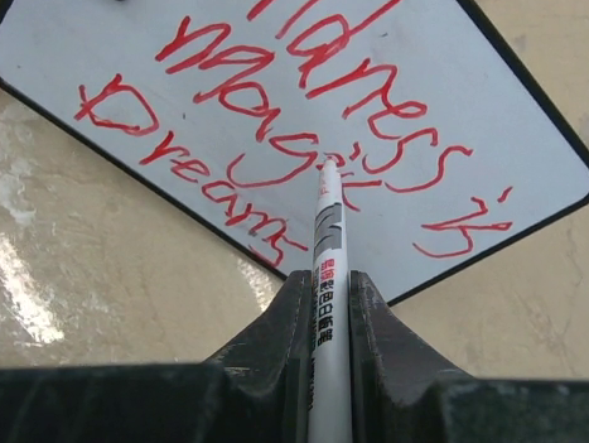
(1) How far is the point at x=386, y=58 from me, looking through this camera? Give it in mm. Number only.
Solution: 235
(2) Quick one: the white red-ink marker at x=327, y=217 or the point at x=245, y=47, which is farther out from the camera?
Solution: point at x=245, y=47
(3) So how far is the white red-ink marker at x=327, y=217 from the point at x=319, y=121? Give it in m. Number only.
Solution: 0.124
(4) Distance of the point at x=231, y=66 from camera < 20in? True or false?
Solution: true
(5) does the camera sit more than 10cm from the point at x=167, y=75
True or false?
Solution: true
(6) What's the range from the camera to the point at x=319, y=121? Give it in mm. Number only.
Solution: 267
